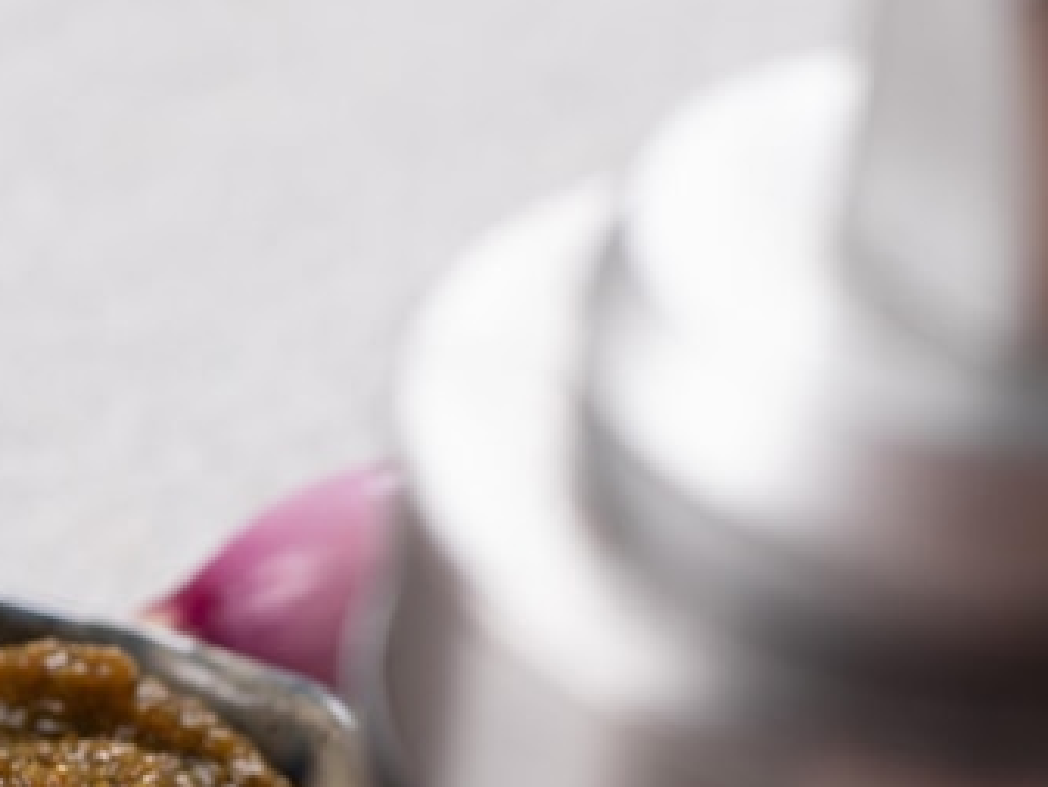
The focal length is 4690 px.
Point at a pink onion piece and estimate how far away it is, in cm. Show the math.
Location: (290, 573)
Edge pixels: (209, 642), (393, 489)
Span in the image = sqrt((393 - 209)^2 + (642 - 489)^2) = 239 px
Physical span ≈ 2.2 cm
Depth = focal length * physical span / span in the image = 4690 * 2.2 / 239 = 43.2 cm
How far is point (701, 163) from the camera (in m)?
0.265
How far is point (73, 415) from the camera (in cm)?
50.5
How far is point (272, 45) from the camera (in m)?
0.587
